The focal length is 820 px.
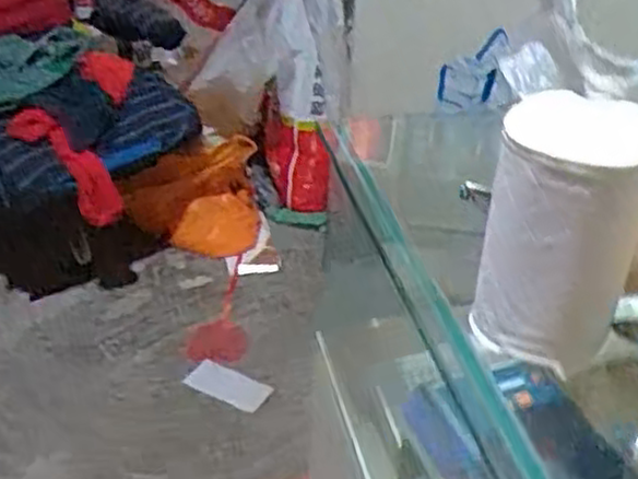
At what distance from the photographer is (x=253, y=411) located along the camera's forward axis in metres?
1.596

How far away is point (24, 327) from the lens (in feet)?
5.713

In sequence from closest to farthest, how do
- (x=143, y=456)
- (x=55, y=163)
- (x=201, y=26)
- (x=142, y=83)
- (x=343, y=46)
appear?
(x=143, y=456), (x=55, y=163), (x=142, y=83), (x=343, y=46), (x=201, y=26)

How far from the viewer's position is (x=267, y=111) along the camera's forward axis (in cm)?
202.6

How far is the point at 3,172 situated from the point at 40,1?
435 mm

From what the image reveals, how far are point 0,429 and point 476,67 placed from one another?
4.109 ft

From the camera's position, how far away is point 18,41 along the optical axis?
180.5 centimetres

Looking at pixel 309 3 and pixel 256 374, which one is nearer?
pixel 256 374

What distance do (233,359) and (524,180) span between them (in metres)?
1.335

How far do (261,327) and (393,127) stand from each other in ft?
2.366

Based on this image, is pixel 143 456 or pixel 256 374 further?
pixel 256 374

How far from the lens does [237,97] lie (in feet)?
6.655

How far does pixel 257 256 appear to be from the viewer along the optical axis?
6.423ft

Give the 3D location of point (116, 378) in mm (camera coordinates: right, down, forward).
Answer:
(-406, 279, 1654)

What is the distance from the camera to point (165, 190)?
5.841 ft

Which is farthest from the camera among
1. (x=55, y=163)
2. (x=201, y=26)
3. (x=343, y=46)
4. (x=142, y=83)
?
(x=201, y=26)

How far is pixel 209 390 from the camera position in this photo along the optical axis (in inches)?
64.46

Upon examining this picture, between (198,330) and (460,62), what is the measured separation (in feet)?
2.735

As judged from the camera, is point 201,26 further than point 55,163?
Yes

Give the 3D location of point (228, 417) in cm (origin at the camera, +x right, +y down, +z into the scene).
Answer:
(-17.4, 34.2, 159.0)

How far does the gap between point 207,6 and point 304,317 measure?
3.320ft

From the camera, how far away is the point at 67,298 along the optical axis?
1805 millimetres

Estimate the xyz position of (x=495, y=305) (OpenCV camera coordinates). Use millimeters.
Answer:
(101, 38, 470)
